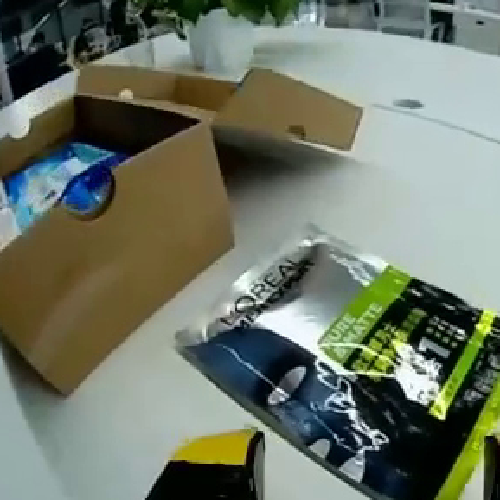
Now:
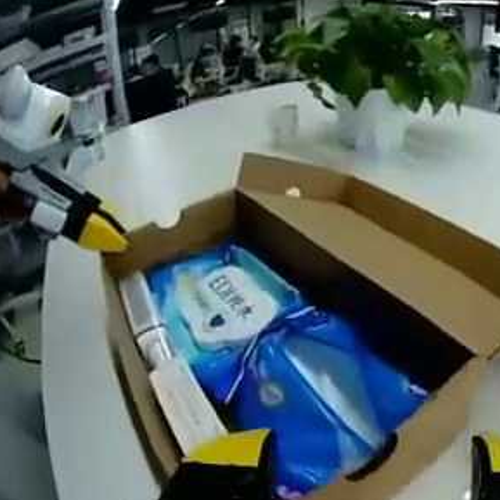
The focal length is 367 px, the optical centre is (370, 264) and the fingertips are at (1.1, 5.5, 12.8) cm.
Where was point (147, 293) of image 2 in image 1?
[1, 189]
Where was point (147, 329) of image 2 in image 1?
out of view
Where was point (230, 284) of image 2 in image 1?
[67, 170]
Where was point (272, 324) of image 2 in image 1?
[85, 171]
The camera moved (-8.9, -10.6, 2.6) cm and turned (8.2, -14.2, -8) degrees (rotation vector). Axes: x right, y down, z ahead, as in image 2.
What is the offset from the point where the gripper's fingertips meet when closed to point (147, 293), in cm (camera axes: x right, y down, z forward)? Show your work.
Same point in image 1: (1, 189)
Lens distortion: too large to triangulate
Depth ≈ 27.6 cm
Right of the camera ≈ -19.3 cm
Down from the camera ≈ 2.5 cm
From the fingertips = (right, down, depth) - fingertips = (-19.3, 2.5, 27.6) - (1.1, 5.5, 12.8) = (-20.4, -3.0, 14.8) cm
Is that point where the fingertips would close? no
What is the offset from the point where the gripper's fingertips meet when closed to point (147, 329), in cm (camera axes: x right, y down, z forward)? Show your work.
Same point in image 1: out of view, so can't triangulate
Depth ≈ 24.4 cm
Right of the camera ≈ -17.3 cm
Down from the camera ≈ 5.1 cm
From the fingertips = (right, down, depth) - fingertips = (-17.3, 5.1, 24.4) - (1.1, 5.5, 12.8) = (-18.4, -0.4, 11.6) cm
Is that point where the fingertips would close? no
